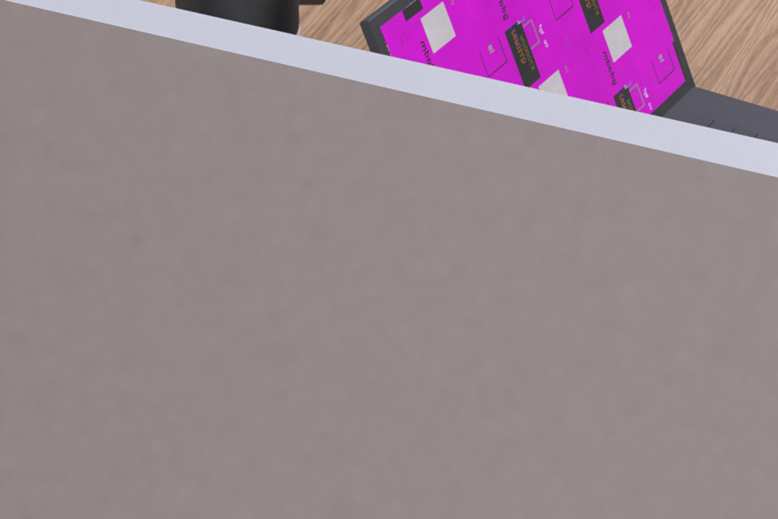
Question: 1.2 m — is the surface at 510,351 closer than that to the camera? Answer yes or no.
Answer: Yes.

Question: What is the distance between the camera and the surface at 672,86? I need it in meters. Reply in plain English.
Answer: 1.93 m from the camera.

Question: Camera-to-surface at 413,21 range? I need it in meters. Reply in plain English.
Answer: Approximately 1.68 m.

